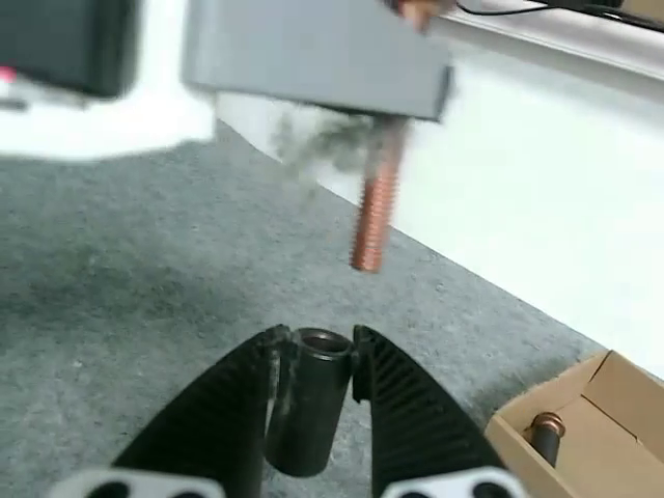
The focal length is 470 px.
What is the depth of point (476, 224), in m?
0.53
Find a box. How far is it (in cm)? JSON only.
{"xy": [607, 402], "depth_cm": 37.7}
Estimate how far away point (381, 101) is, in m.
0.10
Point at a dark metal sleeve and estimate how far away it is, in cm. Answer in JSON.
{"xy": [314, 360], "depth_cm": 11.3}
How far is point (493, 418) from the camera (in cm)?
28.6
